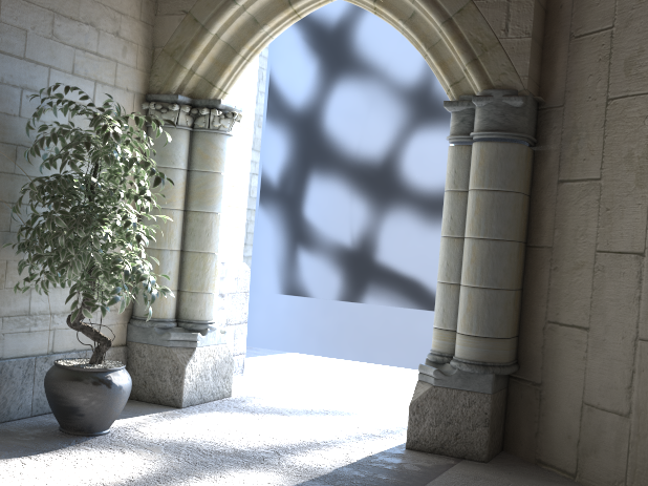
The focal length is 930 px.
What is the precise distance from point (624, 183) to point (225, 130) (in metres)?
2.26

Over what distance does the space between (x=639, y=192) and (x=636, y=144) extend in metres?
0.21

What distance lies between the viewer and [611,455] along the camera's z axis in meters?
4.02

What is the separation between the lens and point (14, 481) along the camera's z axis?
3.37 metres

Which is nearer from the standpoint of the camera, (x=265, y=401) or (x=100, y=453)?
(x=100, y=453)

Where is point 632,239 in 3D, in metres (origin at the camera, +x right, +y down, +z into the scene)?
(1.30, -0.01, 4.01)

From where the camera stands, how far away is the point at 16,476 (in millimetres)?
3442

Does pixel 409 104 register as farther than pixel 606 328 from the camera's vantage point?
Yes

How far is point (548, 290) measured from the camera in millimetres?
4514

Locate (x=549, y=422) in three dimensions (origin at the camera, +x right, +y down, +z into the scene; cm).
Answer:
(106, 84, 442)

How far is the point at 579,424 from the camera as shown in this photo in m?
4.23

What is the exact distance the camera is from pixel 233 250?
20.8 feet

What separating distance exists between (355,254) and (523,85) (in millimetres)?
2538

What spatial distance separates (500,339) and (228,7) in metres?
2.30

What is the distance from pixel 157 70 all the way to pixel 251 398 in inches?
79.5

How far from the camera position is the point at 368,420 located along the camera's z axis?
5248mm

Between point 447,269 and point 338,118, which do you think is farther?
point 338,118

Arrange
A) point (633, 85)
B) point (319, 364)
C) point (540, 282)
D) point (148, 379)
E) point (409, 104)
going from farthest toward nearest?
point (319, 364), point (409, 104), point (148, 379), point (540, 282), point (633, 85)

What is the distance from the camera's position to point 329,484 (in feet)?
12.3

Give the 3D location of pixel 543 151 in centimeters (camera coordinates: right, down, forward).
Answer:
(108, -45, 464)

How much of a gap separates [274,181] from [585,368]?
3353mm

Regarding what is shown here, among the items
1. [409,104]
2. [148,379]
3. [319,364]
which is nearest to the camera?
[148,379]

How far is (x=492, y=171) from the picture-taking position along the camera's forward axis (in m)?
4.45
